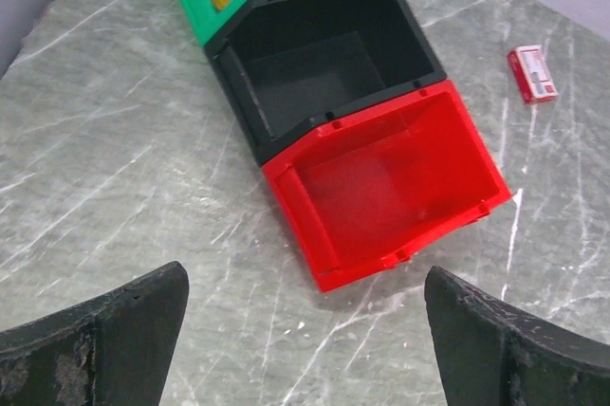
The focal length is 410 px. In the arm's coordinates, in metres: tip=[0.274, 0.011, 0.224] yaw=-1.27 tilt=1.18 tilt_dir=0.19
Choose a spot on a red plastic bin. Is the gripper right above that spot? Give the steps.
Red plastic bin: pixel (385, 178)
Where the gripper would land: (244, 308)
Error right in the picture: about 0.131 m
Error up in the picture: about 0.131 m
Picture right, in the arm's axes = (cos(yaw), sin(yaw)) = (cos(-1.27), sin(-1.27)) = (0.296, -0.955)
Picture up, in the arm's axes = (-sin(yaw), cos(yaw)) = (0.955, 0.296)
Move = error right * picture right + error up * picture up = 0.131 * (0.296, -0.955) + 0.131 * (0.955, 0.296) = (0.164, -0.086) m
Goal = tip + move = (0.274, 0.011) + (0.164, -0.086) = (0.438, -0.075) m
Length of the move = sqrt(0.164^2 + (-0.086)^2) = 0.185 m
Lined up (within 0.02 m)? 0.185 >= 0.02, so no
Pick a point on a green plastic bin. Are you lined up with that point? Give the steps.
Green plastic bin: pixel (209, 15)
Where the gripper would land: (244, 308)
Error right in the picture: about -0.053 m
Error up in the picture: about 0.248 m
Picture right, in the arm's axes = (cos(yaw), sin(yaw)) = (cos(-1.27), sin(-1.27)) = (0.296, -0.955)
Picture up, in the arm's axes = (-sin(yaw), cos(yaw)) = (0.955, 0.296)
Move = error right * picture right + error up * picture up = -0.053 * (0.296, -0.955) + 0.248 * (0.955, 0.296) = (0.221, 0.124) m
Goal = tip + move = (0.274, 0.011) + (0.221, 0.124) = (0.495, 0.135) m
Length of the move = sqrt(0.221^2 + 0.124^2) = 0.253 m
Lined up (within 0.02 m)? 0.253 >= 0.02, so no
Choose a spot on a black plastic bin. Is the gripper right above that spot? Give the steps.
Black plastic bin: pixel (318, 53)
Where the gripper would land: (244, 308)
Error right in the picture: about 0.058 m
Error up in the picture: about 0.260 m
Picture right, in the arm's axes = (cos(yaw), sin(yaw)) = (cos(-1.27), sin(-1.27)) = (0.296, -0.955)
Picture up, in the arm's axes = (-sin(yaw), cos(yaw)) = (0.955, 0.296)
Move = error right * picture right + error up * picture up = 0.058 * (0.296, -0.955) + 0.260 * (0.955, 0.296) = (0.265, 0.022) m
Goal = tip + move = (0.274, 0.011) + (0.265, 0.022) = (0.539, 0.033) m
Length of the move = sqrt(0.265^2 + 0.022^2) = 0.266 m
Lined up (within 0.02 m)? 0.266 >= 0.02, so no
